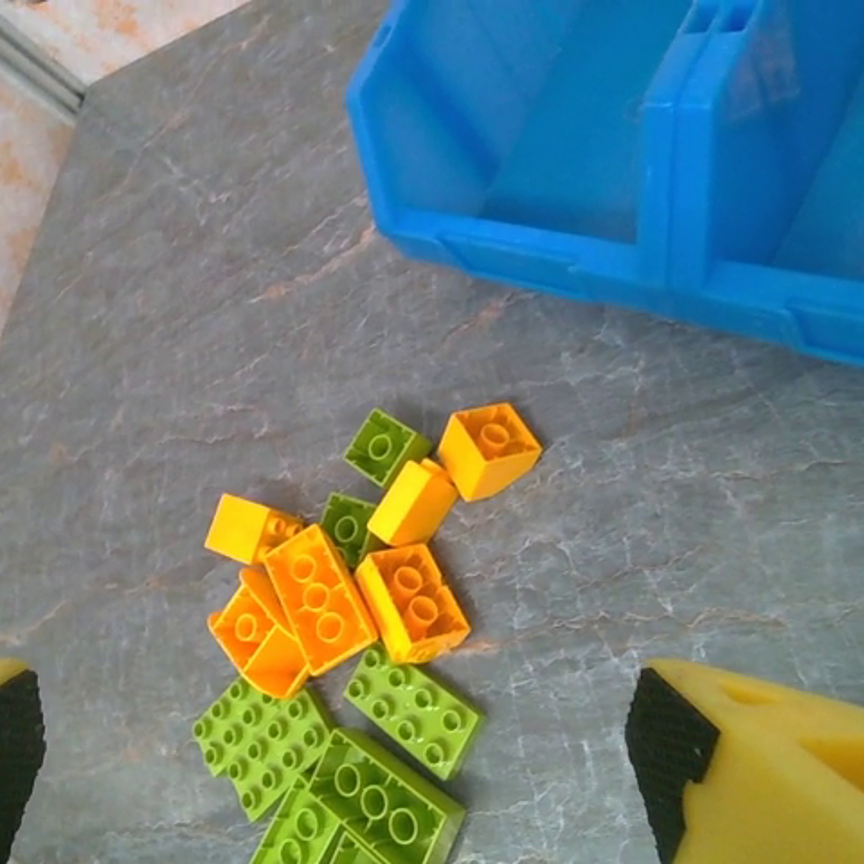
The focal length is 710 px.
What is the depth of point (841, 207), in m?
0.279
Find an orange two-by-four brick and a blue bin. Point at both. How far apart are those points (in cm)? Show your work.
Orange two-by-four brick: at (330, 620), depth ≈ 31.8 cm
Blue bin: at (681, 161), depth ≈ 22.6 cm
Offset across the image ≈ 20.8 cm
Depth offset = 31.8 − 22.6 = 9.2 cm
Straight-line distance = √(offset across the image² + depth offset²) = √(20.8² + 9.2²) = 22.7 cm
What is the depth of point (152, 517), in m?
0.478
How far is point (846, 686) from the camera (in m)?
0.235
